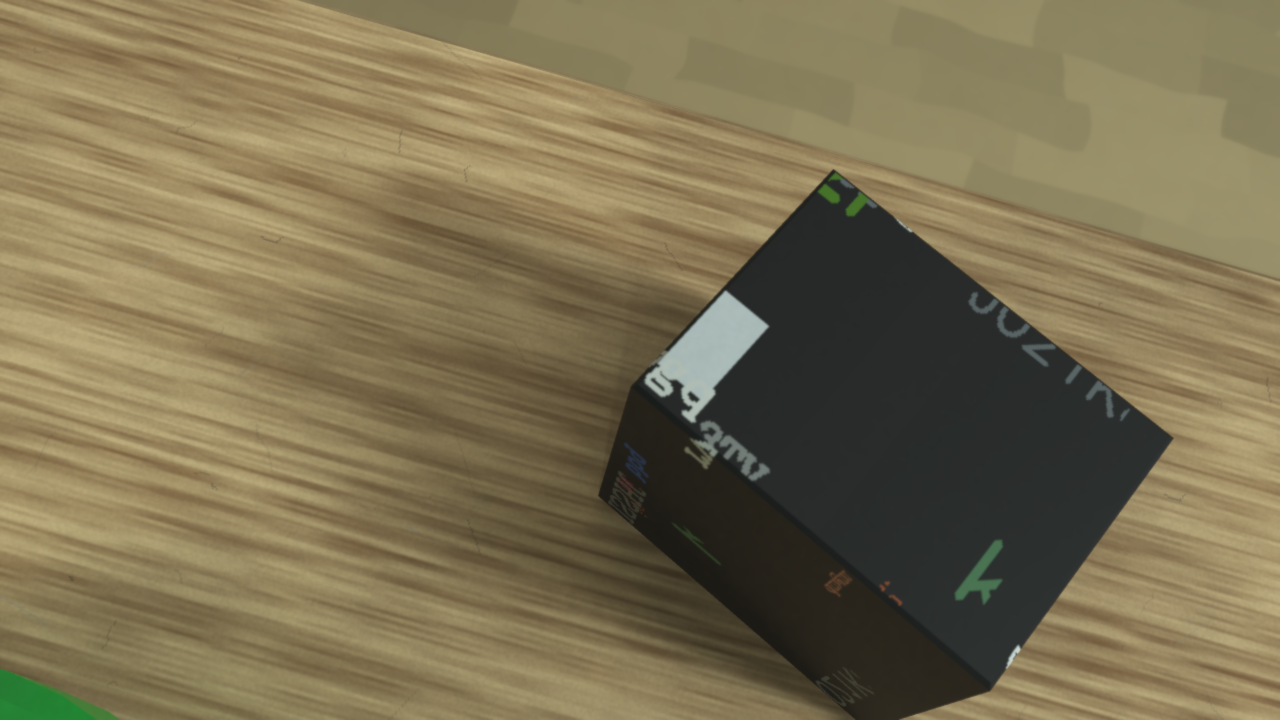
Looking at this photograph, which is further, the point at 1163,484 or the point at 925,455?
the point at 1163,484

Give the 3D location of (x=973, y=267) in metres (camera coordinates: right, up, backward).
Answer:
(0.074, 0.021, -0.292)

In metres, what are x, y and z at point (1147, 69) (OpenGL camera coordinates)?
(0.454, 0.260, -1.179)

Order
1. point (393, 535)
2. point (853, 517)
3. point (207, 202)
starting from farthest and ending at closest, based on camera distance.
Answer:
1. point (207, 202)
2. point (393, 535)
3. point (853, 517)

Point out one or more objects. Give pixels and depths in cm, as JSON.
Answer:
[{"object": "box", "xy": [875, 460], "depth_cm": 20.0}]

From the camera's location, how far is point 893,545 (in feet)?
0.643

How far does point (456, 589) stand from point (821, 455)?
0.294 feet

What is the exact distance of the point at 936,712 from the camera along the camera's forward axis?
0.844ft

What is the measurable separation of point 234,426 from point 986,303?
147mm

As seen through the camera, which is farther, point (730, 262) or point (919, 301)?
point (730, 262)

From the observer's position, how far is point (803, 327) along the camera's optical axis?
0.207m

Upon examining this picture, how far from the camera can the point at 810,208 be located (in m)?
0.214

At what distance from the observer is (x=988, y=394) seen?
20.6 centimetres

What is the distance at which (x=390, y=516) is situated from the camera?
0.259 metres

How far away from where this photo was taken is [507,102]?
0.294 metres

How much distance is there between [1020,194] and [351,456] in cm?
95.2

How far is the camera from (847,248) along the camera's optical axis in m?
0.212

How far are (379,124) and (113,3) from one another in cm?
6.6
